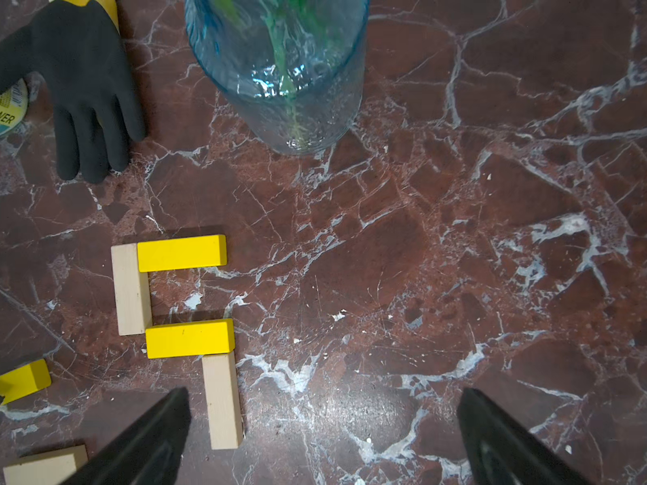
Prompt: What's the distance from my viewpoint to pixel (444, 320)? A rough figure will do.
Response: 272 mm

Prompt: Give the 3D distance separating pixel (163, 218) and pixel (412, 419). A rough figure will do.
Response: 328 mm

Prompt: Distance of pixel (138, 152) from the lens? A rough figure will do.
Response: 304 mm

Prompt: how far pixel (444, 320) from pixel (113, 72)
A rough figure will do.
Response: 411 mm

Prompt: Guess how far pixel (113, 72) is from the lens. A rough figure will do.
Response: 280 mm

